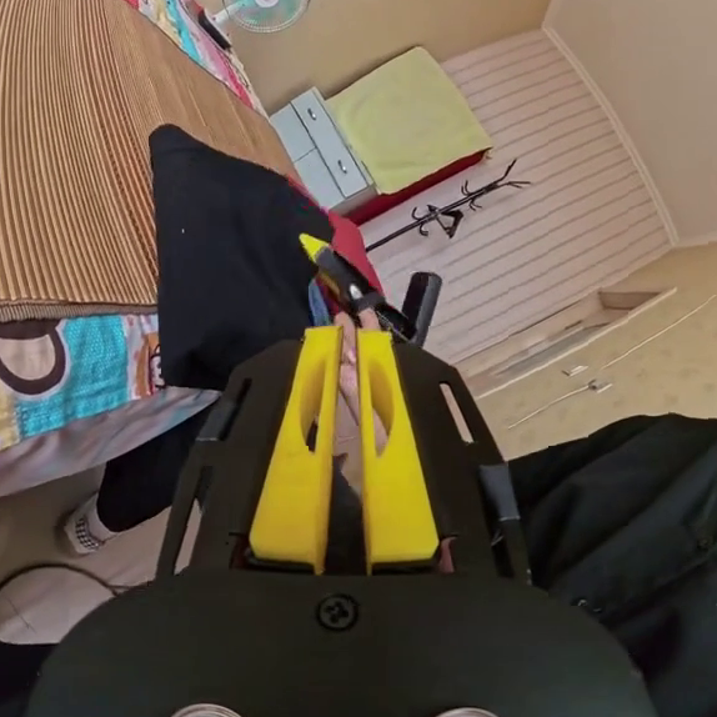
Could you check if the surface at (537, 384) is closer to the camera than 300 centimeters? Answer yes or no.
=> Yes
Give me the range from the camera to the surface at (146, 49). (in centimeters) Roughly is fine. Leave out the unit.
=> 50
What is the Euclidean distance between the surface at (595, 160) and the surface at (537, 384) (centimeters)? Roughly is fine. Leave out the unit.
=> 217
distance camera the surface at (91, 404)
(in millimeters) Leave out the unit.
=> 242
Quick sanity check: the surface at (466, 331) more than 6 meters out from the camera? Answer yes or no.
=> No
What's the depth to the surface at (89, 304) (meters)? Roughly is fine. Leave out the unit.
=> 0.24
